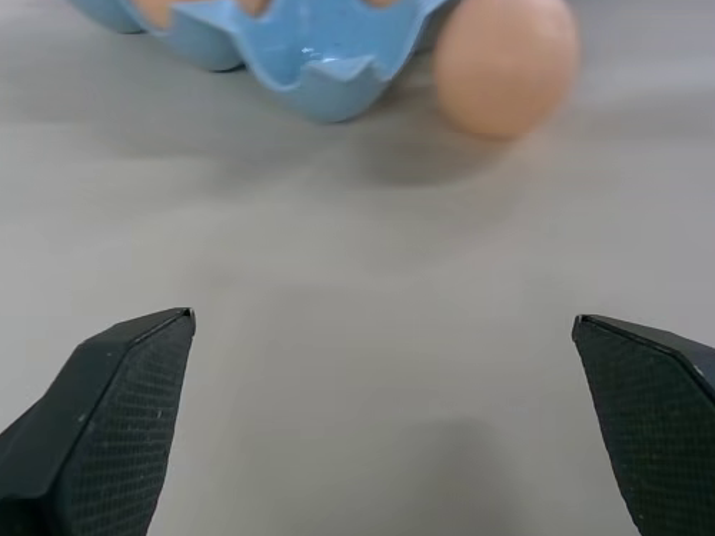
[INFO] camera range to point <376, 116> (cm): 18
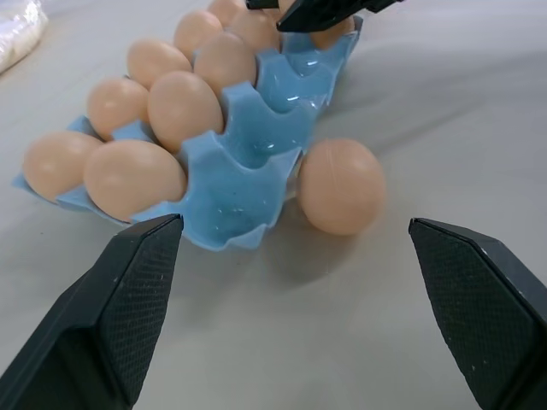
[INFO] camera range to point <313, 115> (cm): 18
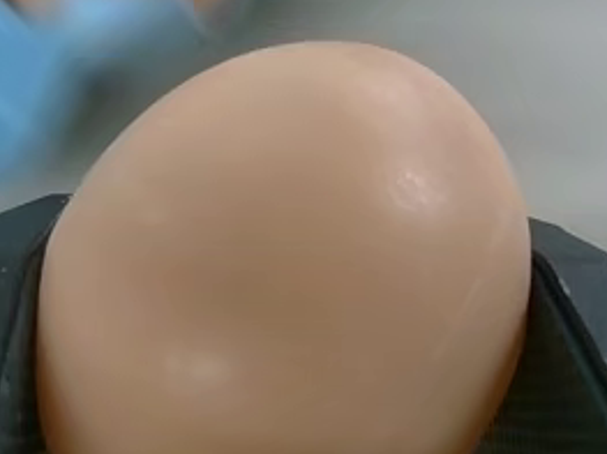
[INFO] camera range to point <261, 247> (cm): 7
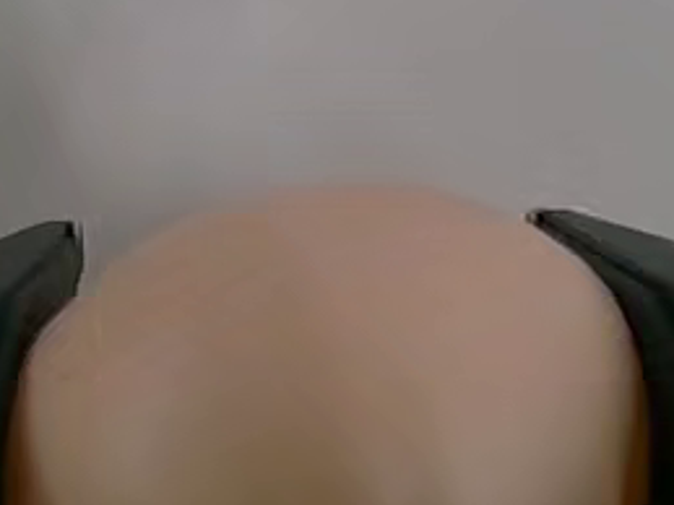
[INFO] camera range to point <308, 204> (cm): 8
